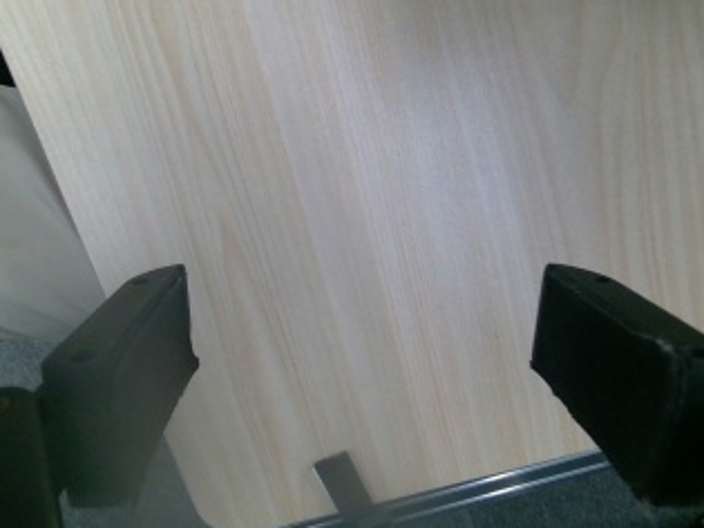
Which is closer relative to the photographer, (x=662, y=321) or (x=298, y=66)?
(x=662, y=321)

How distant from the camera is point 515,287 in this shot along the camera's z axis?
25.3 cm

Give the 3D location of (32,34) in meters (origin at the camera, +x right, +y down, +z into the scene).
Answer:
(-0.141, -0.101, 0.204)

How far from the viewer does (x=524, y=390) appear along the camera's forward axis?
0.269 metres

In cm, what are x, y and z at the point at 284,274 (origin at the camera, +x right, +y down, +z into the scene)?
(-3.4, 0.5, 24.3)

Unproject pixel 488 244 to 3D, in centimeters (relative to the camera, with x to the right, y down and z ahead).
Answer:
(6.7, -0.9, 24.6)

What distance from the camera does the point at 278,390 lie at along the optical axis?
0.260 meters

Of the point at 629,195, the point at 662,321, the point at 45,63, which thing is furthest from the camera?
the point at 629,195

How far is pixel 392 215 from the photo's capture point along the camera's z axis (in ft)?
0.783

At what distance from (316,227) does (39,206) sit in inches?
7.35

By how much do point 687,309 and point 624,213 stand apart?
0.065 metres

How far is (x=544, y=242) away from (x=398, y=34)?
0.399 feet

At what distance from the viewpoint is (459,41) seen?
0.218 meters

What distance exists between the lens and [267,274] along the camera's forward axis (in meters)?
0.242

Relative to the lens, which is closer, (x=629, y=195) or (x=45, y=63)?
(x=45, y=63)

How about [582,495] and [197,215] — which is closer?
[197,215]

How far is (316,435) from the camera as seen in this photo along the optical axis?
270 millimetres

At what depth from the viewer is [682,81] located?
230 mm

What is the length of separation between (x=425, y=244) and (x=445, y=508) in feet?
3.325

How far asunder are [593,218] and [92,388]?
0.241 m

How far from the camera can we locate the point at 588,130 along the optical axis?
0.768 feet

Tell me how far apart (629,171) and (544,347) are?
0.588ft

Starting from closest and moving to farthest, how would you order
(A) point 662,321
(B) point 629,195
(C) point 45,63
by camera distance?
(A) point 662,321
(C) point 45,63
(B) point 629,195
